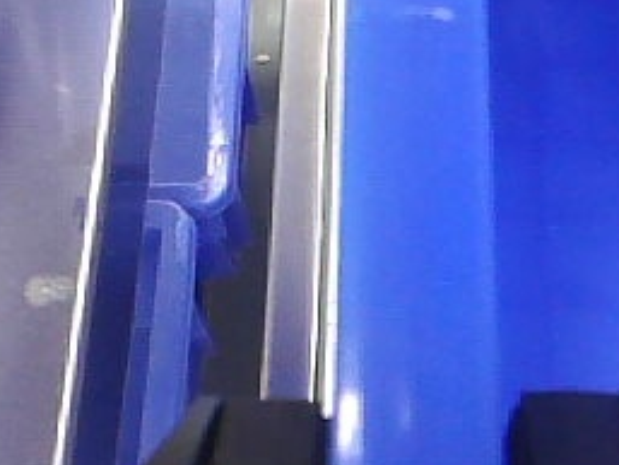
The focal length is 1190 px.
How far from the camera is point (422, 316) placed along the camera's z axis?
10.8 centimetres

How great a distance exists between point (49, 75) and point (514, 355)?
0.416 feet

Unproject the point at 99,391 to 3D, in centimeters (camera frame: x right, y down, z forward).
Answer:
(-4.5, 3.4, 26.4)

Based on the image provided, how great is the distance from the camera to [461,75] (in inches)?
4.81

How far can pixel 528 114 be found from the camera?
0.975ft

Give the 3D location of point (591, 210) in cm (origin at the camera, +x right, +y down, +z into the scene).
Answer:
(6.9, -0.5, 28.8)

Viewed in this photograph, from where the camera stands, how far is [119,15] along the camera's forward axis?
29.2 cm

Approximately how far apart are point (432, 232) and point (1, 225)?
6.91 inches

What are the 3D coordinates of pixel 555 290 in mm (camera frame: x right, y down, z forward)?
(58, 14, 280)

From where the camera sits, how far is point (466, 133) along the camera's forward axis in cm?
11.8

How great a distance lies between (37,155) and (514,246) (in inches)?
4.48

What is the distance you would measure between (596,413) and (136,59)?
211mm

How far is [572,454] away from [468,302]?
17 millimetres

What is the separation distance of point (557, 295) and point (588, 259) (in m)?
0.012

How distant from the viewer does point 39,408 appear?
0.830ft

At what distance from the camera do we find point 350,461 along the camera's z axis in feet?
0.329

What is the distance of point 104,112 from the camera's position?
0.923 feet

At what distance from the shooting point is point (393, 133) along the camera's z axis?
0.119 metres
